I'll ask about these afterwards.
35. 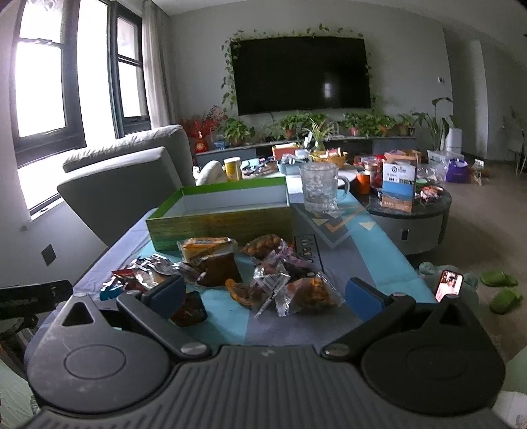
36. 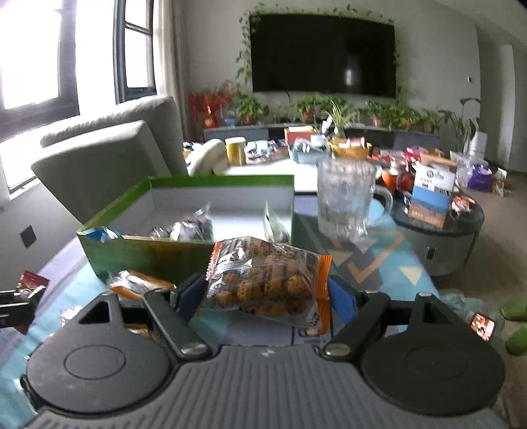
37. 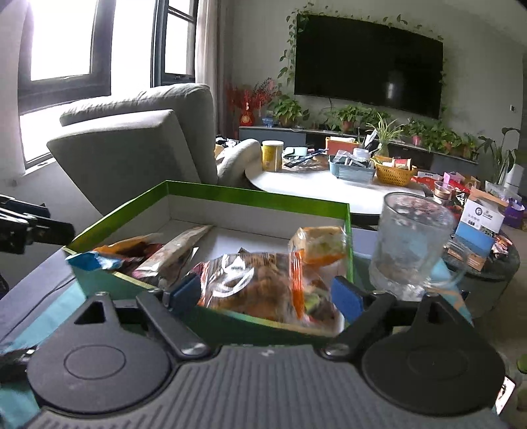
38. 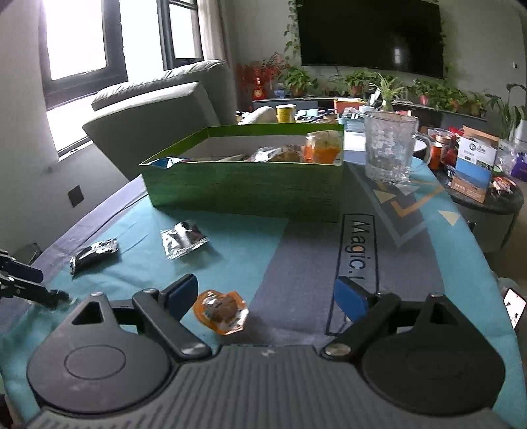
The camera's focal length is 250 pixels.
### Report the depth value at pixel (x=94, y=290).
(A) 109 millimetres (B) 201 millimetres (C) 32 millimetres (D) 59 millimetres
B

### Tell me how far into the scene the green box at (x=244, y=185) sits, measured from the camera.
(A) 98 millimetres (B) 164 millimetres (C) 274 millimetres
C

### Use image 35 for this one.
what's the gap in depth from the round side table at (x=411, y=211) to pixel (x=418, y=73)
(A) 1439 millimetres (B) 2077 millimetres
A

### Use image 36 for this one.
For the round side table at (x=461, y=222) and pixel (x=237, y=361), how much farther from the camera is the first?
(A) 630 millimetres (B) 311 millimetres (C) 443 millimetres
A

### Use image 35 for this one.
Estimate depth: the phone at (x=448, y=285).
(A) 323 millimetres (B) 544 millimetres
B

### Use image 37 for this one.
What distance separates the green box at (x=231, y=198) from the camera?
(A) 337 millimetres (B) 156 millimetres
A

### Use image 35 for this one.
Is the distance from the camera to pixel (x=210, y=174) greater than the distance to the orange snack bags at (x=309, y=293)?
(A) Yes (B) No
A

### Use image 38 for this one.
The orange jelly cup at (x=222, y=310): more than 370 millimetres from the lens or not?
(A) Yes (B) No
B

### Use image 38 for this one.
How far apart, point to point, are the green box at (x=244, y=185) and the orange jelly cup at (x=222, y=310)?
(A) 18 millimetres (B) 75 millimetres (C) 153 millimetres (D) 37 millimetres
C

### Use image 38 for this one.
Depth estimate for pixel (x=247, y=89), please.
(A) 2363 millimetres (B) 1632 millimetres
A

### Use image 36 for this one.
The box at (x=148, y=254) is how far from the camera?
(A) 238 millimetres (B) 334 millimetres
A

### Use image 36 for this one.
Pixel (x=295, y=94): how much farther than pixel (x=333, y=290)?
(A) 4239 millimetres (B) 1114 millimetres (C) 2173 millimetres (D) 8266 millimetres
C

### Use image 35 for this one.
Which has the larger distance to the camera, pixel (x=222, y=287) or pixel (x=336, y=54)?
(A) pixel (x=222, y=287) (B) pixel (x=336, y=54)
B

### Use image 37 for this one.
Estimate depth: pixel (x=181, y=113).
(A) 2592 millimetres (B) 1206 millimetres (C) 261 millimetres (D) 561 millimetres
D

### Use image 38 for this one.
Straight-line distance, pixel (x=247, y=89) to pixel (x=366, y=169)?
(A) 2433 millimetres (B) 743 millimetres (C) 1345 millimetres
A

